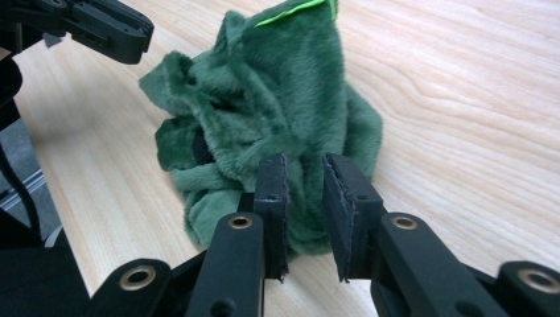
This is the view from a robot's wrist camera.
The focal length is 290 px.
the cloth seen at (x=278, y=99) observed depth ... 14.8 cm
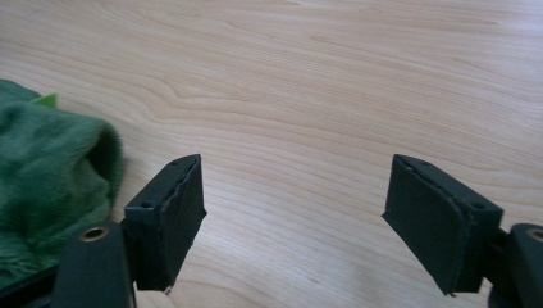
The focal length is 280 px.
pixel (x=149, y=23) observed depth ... 30.5 cm
